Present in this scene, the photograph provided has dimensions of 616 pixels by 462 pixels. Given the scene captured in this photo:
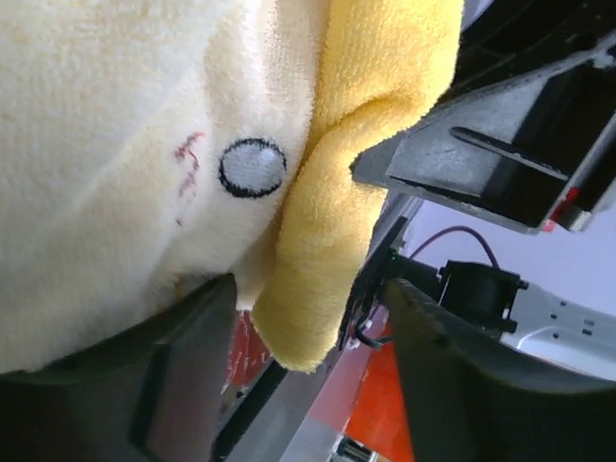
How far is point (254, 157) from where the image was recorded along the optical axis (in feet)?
0.410

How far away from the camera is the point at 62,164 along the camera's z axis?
8.8 cm

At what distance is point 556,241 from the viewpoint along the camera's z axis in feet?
2.257

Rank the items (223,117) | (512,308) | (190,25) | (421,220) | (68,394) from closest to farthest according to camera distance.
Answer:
(68,394), (190,25), (223,117), (512,308), (421,220)

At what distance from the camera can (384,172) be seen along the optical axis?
0.450 feet

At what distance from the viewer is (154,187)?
0.109 m

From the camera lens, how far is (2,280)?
8.9 cm

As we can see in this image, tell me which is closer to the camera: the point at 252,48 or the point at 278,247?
the point at 252,48

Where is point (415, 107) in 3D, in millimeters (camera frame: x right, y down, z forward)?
(29, -33, 119)

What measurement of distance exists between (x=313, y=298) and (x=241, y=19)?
8.0 cm

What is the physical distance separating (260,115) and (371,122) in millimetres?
30

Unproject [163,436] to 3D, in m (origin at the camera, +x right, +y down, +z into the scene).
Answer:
(-0.026, 0.037, 0.080)

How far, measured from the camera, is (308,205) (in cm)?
13.1

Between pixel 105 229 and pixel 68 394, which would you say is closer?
pixel 68 394

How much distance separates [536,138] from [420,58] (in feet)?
0.234

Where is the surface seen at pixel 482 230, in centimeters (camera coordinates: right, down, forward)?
(29.4, -0.1, 74.1)

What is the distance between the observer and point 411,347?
0.112 metres

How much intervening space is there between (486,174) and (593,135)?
0.036m

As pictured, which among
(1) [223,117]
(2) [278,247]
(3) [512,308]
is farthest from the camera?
(3) [512,308]

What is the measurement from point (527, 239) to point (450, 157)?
0.645 m

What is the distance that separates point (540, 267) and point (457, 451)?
2.359ft

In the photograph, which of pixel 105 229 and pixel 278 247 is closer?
pixel 105 229

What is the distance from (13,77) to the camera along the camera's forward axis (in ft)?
0.249
